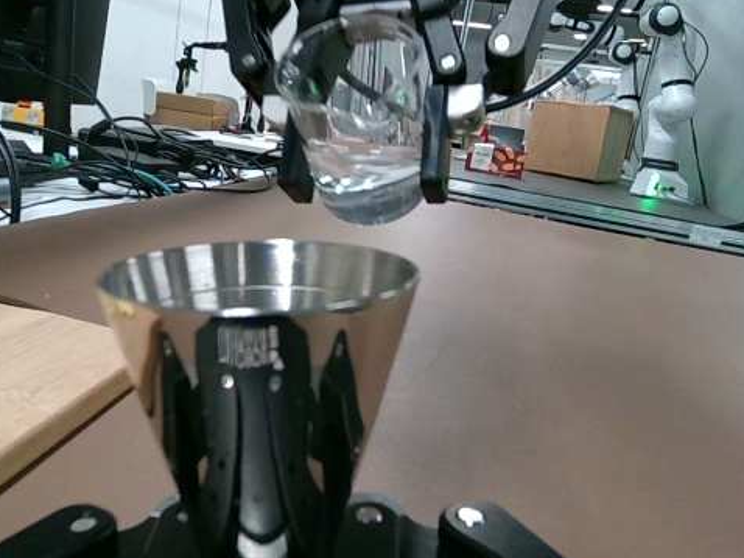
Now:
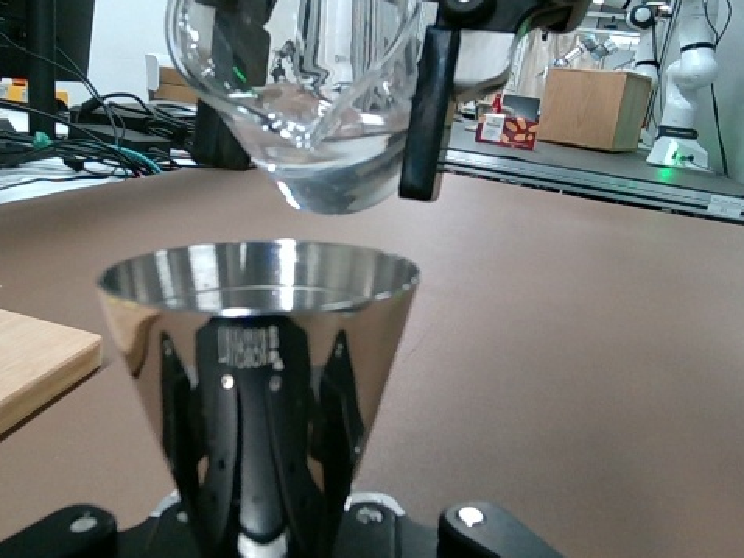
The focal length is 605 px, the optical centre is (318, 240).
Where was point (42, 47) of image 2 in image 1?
[60, 72]
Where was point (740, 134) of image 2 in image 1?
[718, 167]
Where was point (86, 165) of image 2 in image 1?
[100, 186]
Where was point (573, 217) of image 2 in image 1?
[566, 243]
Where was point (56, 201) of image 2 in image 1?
[81, 219]
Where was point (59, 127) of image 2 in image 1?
[72, 148]
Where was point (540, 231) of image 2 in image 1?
[537, 255]
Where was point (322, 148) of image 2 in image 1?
moved
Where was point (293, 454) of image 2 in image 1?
on the gripper
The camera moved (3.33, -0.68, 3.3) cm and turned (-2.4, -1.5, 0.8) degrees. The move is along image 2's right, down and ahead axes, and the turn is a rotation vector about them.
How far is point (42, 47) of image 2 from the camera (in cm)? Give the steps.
Same point in image 1: (60, 72)
Lens distortion: small
Corrected for the turn = (60, 72) rotated by (2.4, 1.5, -0.8) degrees = (73, 50)
Parallax in x = 73 - 42 = 31 px
Pixels from centre = 73 - 318 = -245 px
Depth = (focal length * move right - pixels from centre * move ahead) / parallax = (605 * 3.33 - (-245) * 3.3) / 31 = (2014.65 - (-808.5)) / 31 = 2823.15 / 31 = 91.1 cm
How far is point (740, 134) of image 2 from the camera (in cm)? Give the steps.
Same point in image 1: (718, 167)
Lens distortion: small
Corrected for the turn = (718, 167) rotated by (2.4, 1.5, -0.8) degrees = (742, 134)
Parallax in x = 742 - 740 = 2 px, too small to triangulate
Estimated depth ≈ 209.1 cm
